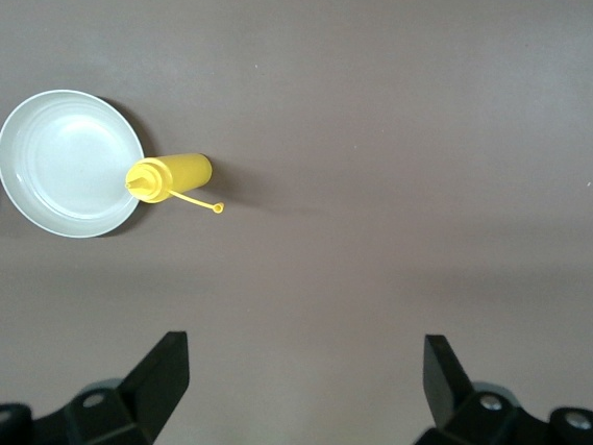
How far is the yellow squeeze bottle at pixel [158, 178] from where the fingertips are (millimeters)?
Something like 310 millimeters.
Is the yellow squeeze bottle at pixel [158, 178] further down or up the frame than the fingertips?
In the frame, the yellow squeeze bottle at pixel [158, 178] appears further up.
